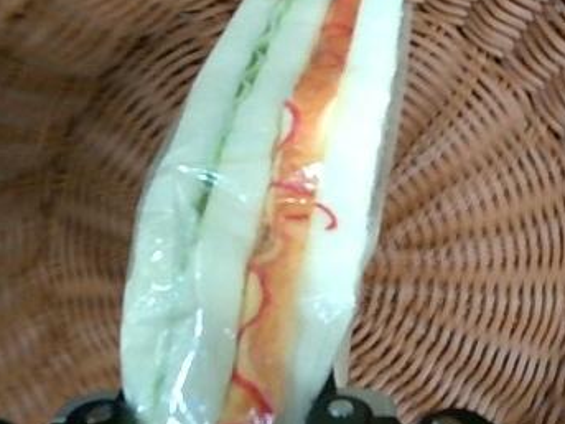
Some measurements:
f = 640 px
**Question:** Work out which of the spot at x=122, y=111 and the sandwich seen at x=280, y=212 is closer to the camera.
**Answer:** Looks like the sandwich seen at x=280, y=212.

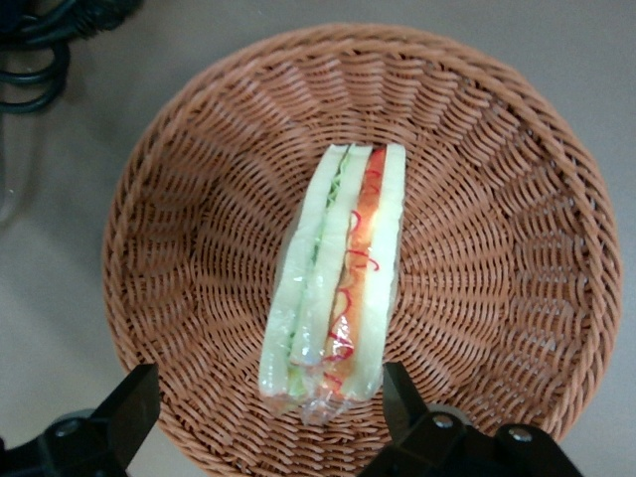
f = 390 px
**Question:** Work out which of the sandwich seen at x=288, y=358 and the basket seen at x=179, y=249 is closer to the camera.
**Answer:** Looks like the sandwich.

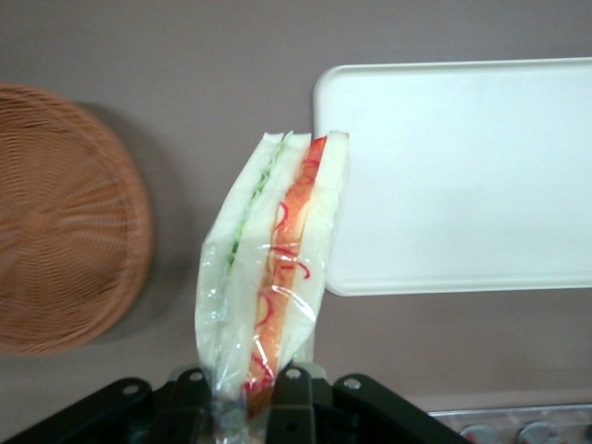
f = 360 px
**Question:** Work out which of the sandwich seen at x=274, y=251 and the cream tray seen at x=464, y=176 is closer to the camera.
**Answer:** Looks like the sandwich.

